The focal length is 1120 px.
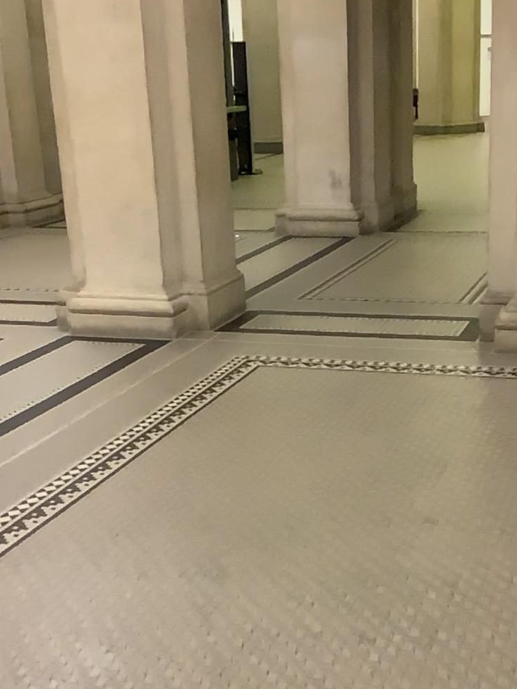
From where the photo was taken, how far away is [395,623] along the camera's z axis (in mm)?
3124

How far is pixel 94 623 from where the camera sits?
3235mm

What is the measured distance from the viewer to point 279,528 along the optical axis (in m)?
3.83

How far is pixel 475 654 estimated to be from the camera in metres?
2.93
